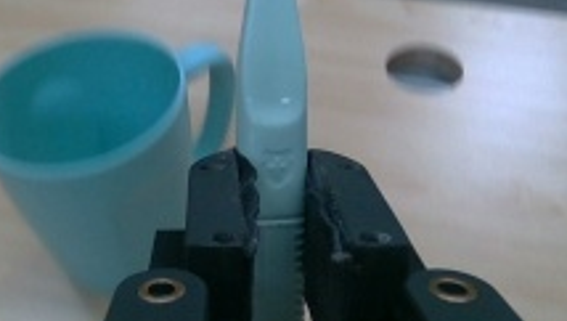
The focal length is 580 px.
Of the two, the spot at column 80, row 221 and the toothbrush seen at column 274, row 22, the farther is the spot at column 80, row 221.
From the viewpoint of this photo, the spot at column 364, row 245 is 76 millimetres away.
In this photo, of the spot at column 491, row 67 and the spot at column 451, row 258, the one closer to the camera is the spot at column 451, row 258.
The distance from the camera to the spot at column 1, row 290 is 273 millimetres.
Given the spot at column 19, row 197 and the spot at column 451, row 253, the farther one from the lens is the spot at column 451, row 253.
